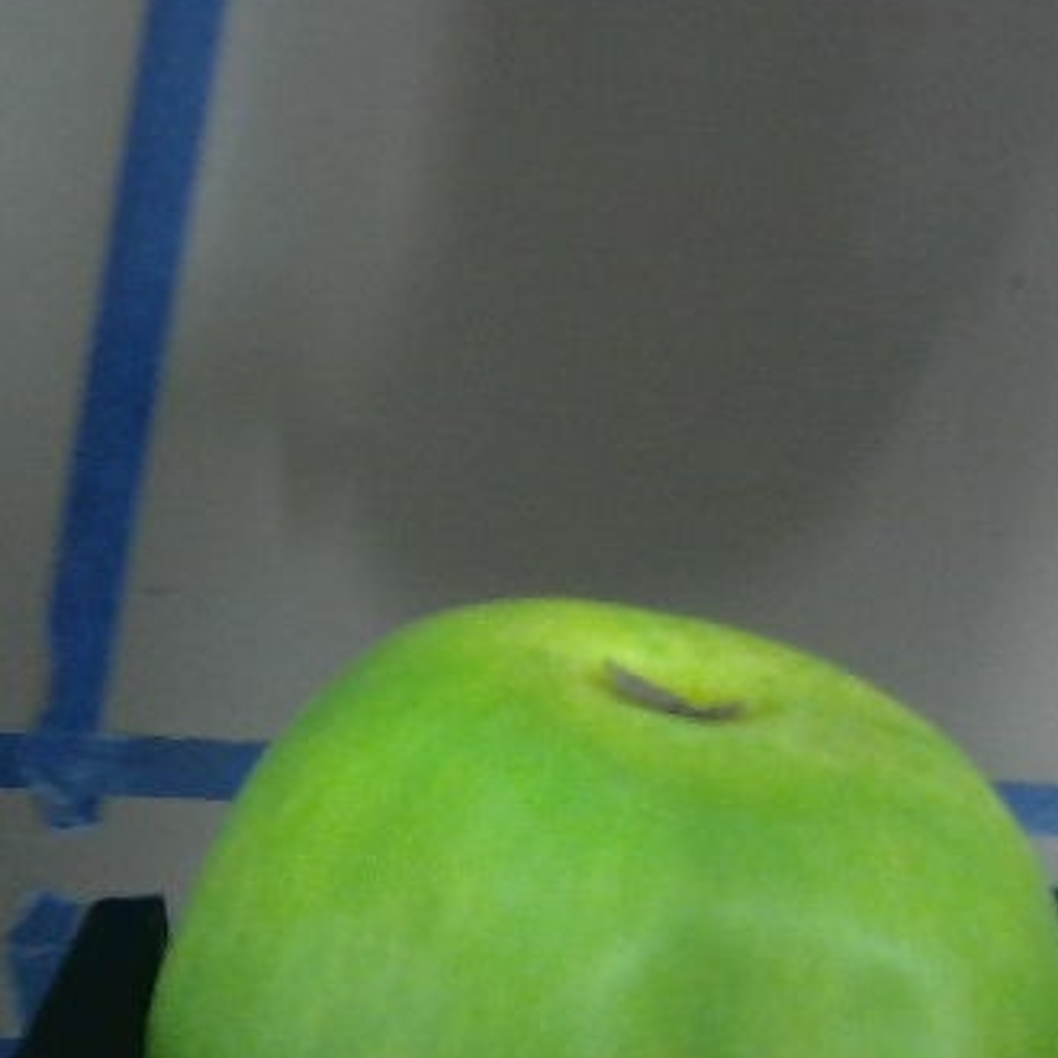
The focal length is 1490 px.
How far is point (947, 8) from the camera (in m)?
0.213
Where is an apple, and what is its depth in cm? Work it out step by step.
Position in the image: (602, 882)
Edge pixels: (197, 882), (1046, 882)
Size in the image = 1046 - 197 = 849 px
Actual size ≈ 8.5 cm
Depth = focal length × actual size / size in the image = 1490 × 8.5 / 849 = 14.9 cm
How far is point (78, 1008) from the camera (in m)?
0.125
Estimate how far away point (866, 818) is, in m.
0.145
